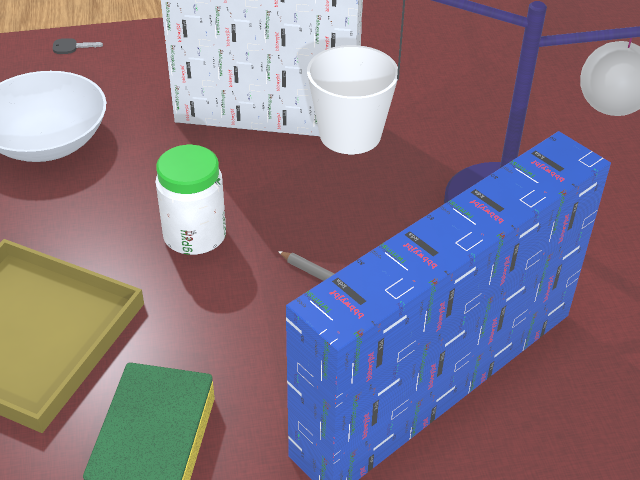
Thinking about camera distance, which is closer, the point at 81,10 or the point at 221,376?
the point at 221,376

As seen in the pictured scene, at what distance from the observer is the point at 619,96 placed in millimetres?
881

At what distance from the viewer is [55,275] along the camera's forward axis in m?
0.949

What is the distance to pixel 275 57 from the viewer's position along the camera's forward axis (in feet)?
3.416

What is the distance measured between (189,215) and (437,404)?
0.949 ft

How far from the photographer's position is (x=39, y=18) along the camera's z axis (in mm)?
2513

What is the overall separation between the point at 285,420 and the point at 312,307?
19.1cm

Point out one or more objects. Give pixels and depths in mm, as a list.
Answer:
- cup (351,79): 984 mm
- bowl (48,114): 1120 mm

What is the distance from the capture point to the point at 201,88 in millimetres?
1083

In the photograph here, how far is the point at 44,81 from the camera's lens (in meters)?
1.118

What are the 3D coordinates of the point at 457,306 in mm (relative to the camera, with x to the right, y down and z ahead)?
(102, 49, 744)

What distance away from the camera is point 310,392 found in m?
0.719

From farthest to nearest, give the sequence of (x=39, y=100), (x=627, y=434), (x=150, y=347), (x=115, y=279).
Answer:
(x=39, y=100)
(x=115, y=279)
(x=150, y=347)
(x=627, y=434)

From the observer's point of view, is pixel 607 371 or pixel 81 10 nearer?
pixel 607 371

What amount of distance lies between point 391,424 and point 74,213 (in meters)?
0.419

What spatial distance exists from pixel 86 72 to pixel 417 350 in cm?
63.4

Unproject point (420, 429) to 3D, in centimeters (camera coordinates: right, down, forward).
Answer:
(8.3, 15.7, 82.9)

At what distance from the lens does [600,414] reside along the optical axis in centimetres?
84.6
